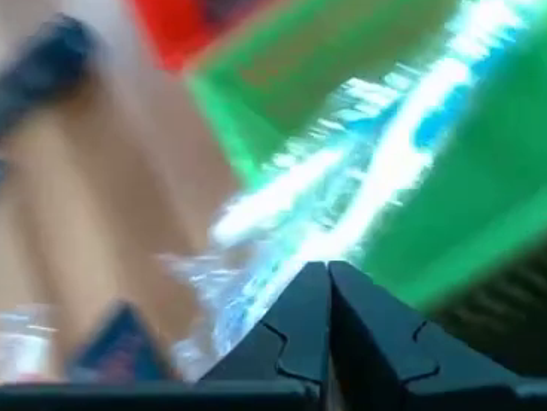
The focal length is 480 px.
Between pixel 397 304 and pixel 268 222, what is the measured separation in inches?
2.23

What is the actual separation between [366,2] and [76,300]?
0.620 feet

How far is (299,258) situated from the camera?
12.3cm

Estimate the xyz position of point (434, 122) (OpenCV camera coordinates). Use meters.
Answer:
(0.049, -0.025, 0.143)

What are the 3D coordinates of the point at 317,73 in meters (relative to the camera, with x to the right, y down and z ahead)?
(0.018, -0.055, 0.198)

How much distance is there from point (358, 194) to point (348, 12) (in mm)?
87

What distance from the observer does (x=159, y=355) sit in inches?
8.35

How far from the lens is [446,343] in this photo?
67 millimetres

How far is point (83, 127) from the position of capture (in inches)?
10.60

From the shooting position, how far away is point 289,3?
17.1 centimetres

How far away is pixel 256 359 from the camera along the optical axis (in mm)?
63

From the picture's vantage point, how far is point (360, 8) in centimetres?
18.2

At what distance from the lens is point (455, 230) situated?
0.596ft

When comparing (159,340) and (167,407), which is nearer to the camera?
(167,407)

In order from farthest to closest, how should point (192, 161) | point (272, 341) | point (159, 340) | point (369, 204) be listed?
point (192, 161) → point (159, 340) → point (369, 204) → point (272, 341)

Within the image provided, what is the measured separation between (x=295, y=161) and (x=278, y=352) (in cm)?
8.2

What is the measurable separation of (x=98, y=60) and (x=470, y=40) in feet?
0.68

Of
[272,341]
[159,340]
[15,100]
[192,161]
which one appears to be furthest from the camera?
[15,100]

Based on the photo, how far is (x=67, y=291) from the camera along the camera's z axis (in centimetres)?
24.1

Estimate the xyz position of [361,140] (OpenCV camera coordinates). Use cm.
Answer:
(2.6, -1.9, 14.0)

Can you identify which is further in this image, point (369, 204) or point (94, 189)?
point (94, 189)

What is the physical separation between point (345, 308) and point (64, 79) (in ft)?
0.80

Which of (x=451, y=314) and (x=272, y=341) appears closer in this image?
(x=272, y=341)
